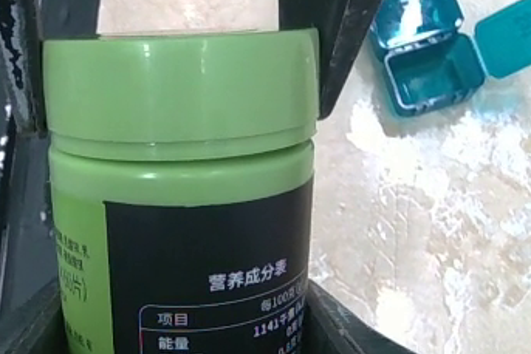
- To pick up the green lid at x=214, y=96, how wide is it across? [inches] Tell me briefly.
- Somewhere near 0.7 in.
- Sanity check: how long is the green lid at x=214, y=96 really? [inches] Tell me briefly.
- Roughly 1.8 in at its longest.
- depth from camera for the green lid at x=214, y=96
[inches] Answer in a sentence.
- That's 3.5 in.
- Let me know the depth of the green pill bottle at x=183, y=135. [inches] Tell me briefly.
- About 3.6 in from the camera.
